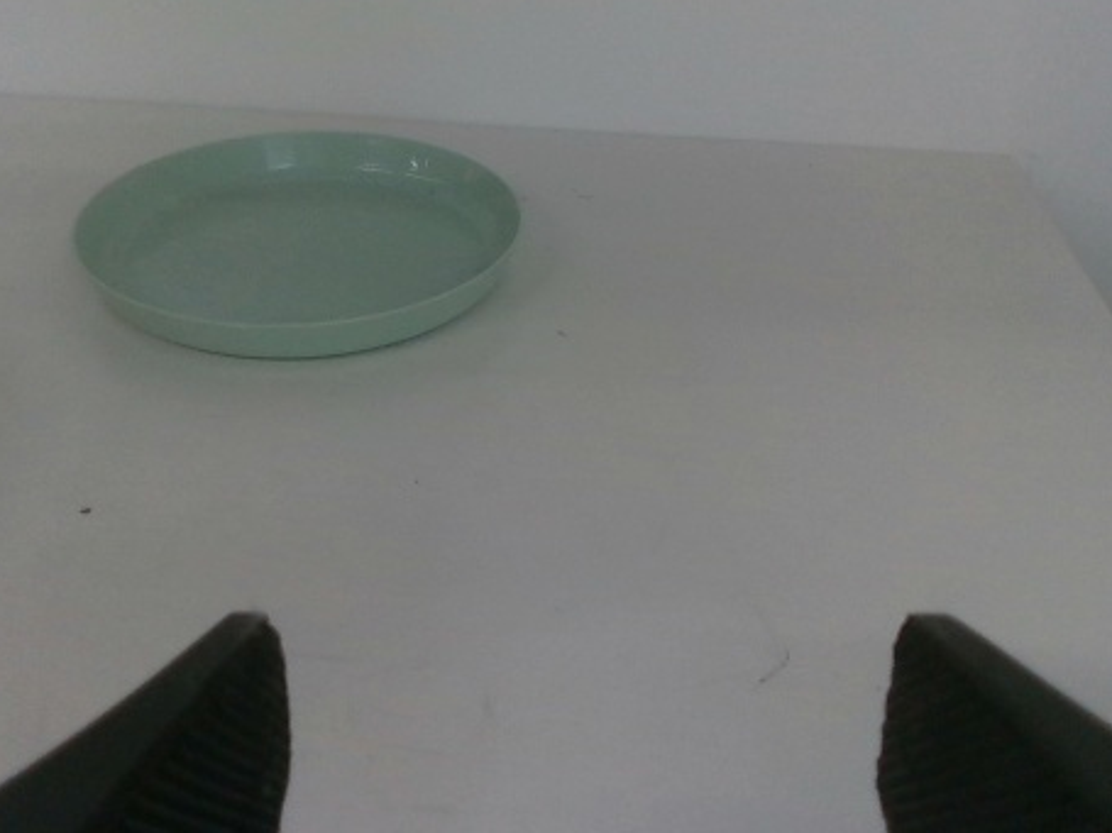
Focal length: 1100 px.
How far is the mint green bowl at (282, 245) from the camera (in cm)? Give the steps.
True size ≈ 17.6 cm
Edge pixels: (76, 245), (509, 245)
Apparent size = 509 - 76 = 433 px
Depth = focal length * true size / apparent size = 1100 * 17.6 / 433 = 44.7 cm
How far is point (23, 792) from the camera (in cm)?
7.9
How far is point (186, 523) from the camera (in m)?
0.340
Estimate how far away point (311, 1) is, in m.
0.586
